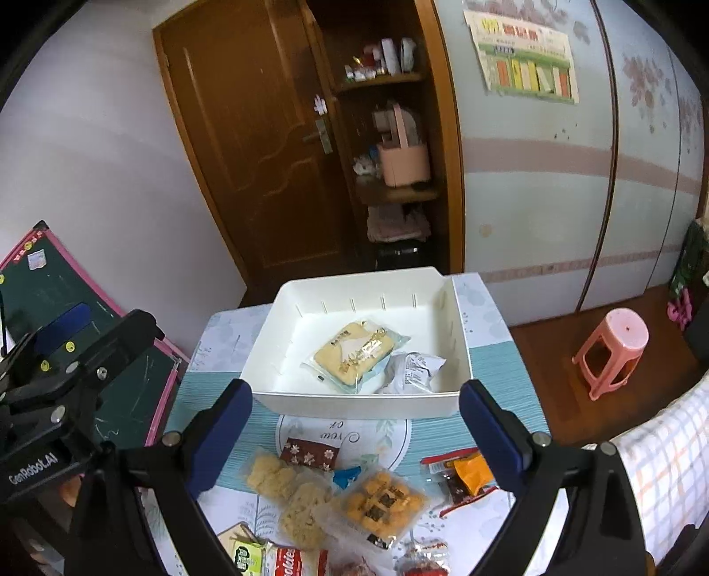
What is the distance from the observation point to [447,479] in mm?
262

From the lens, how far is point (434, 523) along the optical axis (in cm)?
23.6

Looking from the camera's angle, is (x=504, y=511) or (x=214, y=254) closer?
(x=504, y=511)

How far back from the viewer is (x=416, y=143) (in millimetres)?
830

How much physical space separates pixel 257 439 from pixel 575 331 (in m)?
1.489

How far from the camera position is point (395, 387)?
0.341m

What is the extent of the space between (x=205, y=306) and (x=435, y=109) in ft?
4.685

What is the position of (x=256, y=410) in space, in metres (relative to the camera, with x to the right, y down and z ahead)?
(-0.167, 0.179, 0.414)

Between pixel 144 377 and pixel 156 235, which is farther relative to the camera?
pixel 156 235

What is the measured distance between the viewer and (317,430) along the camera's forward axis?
36.9 centimetres

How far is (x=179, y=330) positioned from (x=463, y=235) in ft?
4.342

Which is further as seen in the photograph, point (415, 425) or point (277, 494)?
point (415, 425)

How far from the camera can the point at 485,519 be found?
8.64 inches

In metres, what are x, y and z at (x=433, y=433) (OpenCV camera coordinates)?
(0.106, 0.175, 0.330)

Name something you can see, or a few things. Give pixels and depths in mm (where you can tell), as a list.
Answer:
- yellow biscuit packet (355, 352): 423 mm
- orange cracker tray (383, 499): 235 mm
- chalkboard (70, 284)
- silvery white packet (412, 366): 352 mm
- pink stool (614, 350)
- brown flowered packet (310, 452): 327 mm

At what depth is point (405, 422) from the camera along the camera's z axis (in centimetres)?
35.3

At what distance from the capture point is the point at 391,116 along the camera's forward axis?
2.502 ft

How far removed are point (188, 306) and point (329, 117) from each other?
120.5 cm
